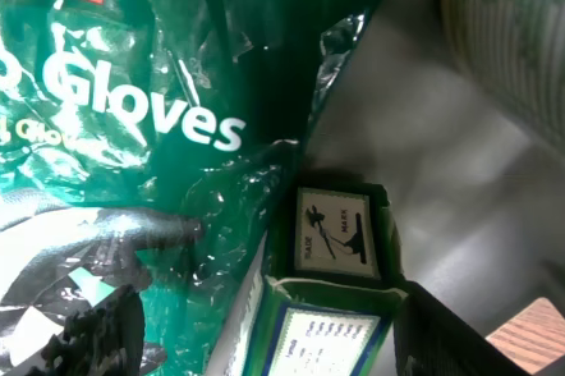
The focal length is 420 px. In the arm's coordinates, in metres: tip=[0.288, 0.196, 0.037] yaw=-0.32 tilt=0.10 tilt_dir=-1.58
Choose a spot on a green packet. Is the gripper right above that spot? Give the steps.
Green packet: at (327, 294)
Where the gripper would land: (266, 306)
Offset right in the image ≈ 0.011 m
Offset up in the image ≈ 0.016 m
Image right, in the arm's axes = (cos(yaw), sin(yaw)) = (cos(-0.32), sin(-0.32)) = (0.949, -0.315)
Image up, in the arm's axes = (-sin(yaw), cos(yaw)) = (0.315, 0.949)
Move = offset right · image right + offset up · image up = 0.011 · (0.949, -0.315) + 0.016 · (0.315, 0.949) = (0.015, 0.012) m
Target = tip + move = (0.288, 0.196) + (0.015, 0.012) = (0.303, 0.208) m
Length of the move = √(0.015² + 0.012²) = 0.019 m
Lined up (within 0.02 m)? 0.019 < 0.02, so yes
